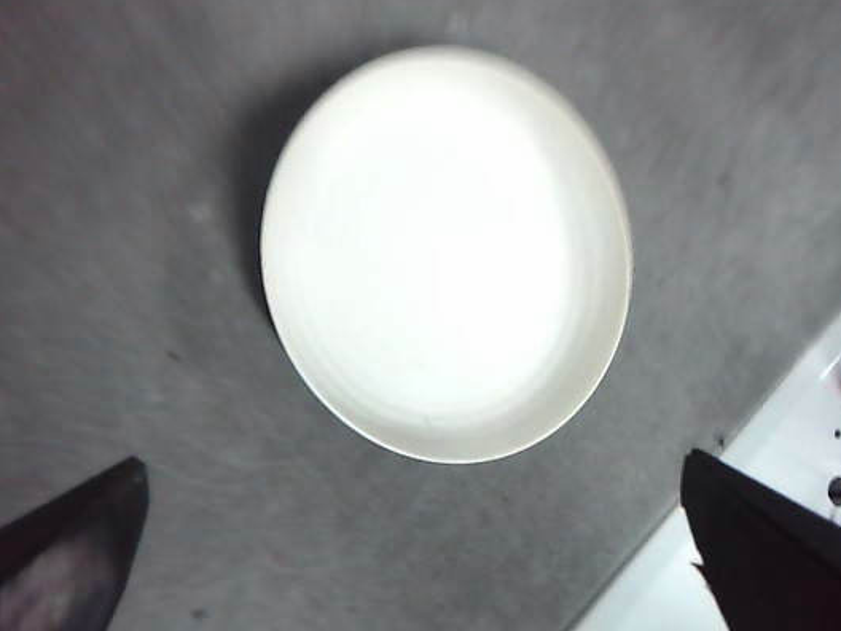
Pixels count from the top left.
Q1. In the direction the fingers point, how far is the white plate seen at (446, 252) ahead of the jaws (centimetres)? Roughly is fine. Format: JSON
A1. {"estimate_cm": 27}

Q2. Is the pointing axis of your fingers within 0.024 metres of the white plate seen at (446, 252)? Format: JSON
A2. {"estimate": false}

